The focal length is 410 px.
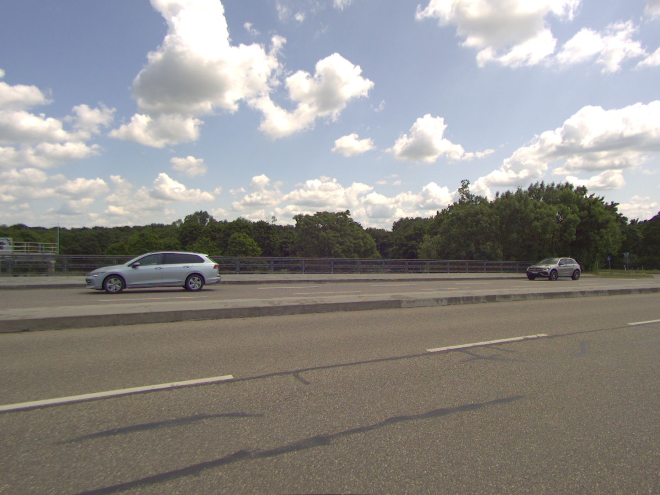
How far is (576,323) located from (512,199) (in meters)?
33.8

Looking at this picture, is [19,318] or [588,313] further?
[588,313]

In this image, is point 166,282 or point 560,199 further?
point 560,199

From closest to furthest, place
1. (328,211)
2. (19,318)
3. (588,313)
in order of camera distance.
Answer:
(19,318) → (588,313) → (328,211)

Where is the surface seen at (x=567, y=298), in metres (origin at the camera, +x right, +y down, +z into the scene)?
(7.19, 1.48, 12.27)

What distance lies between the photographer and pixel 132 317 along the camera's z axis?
730cm

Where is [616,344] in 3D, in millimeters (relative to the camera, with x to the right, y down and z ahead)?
(4547, 1472, 6415)

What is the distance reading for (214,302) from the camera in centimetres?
809

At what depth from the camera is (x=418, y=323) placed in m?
7.62

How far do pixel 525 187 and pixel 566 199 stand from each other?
212 inches

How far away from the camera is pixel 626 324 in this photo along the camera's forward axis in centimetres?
806

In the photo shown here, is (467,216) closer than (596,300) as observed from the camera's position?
No

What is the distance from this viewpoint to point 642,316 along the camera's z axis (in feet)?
30.2

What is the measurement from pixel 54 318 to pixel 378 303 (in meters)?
6.56

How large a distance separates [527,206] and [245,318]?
124 feet

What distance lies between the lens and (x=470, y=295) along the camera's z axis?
1167 centimetres

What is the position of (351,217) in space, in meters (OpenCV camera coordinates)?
(3.93, -5.43, 75.99)

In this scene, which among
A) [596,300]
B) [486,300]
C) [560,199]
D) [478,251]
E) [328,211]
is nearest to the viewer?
[486,300]

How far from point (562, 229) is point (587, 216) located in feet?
12.4

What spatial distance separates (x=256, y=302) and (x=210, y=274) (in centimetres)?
765

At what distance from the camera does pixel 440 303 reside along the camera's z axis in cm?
1027

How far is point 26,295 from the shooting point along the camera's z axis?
11.6m

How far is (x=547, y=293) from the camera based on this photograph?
13.1 m
